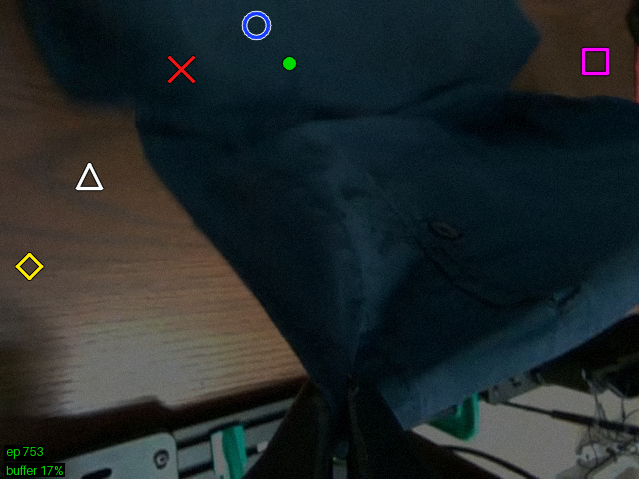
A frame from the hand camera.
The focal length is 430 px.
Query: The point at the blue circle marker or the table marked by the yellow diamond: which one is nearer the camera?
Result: table marked by the yellow diamond
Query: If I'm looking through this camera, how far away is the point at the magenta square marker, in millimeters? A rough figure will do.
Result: 588
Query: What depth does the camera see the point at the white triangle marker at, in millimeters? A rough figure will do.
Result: 280
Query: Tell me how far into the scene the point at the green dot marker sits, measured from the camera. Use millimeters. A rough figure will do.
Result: 340
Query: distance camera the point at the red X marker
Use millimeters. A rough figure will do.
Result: 301
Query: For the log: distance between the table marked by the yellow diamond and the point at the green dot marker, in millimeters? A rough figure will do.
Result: 228
